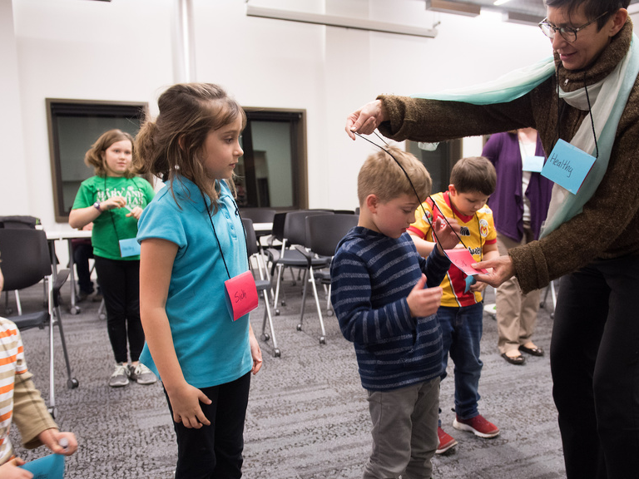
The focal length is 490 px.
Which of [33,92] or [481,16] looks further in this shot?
[481,16]

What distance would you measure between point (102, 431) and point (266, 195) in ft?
17.2

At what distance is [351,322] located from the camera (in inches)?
45.5

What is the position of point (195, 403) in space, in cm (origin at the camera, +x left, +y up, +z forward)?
(26, -35, 105)

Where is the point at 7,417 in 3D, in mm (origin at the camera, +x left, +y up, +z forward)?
(653, -374, 1065)

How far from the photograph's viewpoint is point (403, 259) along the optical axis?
1284mm

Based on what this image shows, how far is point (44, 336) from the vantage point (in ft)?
12.5

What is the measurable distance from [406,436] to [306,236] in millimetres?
2750

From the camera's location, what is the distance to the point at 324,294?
5198 millimetres

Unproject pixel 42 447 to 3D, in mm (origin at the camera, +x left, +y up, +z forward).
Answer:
(1161, -878, 2122)

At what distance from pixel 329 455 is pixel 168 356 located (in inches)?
45.8

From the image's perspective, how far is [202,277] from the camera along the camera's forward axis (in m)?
1.12

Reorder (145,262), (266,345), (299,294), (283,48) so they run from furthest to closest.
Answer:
(283,48) → (299,294) → (266,345) → (145,262)

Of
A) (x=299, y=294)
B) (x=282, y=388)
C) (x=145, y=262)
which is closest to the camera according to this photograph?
(x=145, y=262)

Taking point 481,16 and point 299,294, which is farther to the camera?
point 481,16

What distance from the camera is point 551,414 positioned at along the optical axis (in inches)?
88.6

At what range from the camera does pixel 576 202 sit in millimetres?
1089

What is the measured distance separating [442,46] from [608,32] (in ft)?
23.5

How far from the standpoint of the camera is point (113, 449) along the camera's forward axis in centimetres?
208

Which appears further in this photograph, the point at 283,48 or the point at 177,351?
the point at 283,48

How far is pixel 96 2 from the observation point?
20.3ft

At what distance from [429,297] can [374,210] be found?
12.6 inches

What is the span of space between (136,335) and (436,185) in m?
6.22
